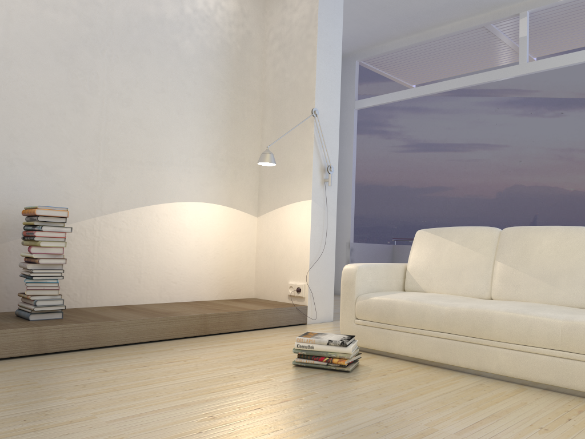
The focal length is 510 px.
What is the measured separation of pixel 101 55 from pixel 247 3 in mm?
1688

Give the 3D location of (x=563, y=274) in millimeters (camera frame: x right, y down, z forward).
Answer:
(1601, 323, 2998)

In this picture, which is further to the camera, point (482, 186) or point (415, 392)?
point (482, 186)

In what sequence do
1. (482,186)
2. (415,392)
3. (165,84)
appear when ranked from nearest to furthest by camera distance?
(415,392) → (165,84) → (482,186)

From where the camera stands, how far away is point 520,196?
34.5 feet

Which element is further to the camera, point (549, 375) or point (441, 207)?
point (441, 207)

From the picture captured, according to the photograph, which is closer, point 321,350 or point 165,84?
point 321,350

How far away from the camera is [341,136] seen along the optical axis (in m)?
7.62

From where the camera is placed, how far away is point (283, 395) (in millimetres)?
2249

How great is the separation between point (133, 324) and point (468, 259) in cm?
225

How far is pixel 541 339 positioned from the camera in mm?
2518

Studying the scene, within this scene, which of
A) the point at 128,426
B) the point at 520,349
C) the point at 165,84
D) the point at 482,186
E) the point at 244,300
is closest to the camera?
the point at 128,426

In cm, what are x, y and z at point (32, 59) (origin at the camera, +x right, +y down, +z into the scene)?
(-180, -111, 350)

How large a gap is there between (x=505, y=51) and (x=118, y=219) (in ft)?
19.1

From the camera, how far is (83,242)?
3726 mm

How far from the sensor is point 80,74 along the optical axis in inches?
147

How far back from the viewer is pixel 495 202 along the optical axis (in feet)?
34.6

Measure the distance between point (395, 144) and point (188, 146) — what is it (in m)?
7.17

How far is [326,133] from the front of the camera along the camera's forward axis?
461cm

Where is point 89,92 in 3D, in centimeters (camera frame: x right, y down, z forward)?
(-151, -94, 378)

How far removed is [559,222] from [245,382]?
9.83m

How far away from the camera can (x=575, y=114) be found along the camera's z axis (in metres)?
10.5

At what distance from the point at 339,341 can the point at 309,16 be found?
3.14 meters
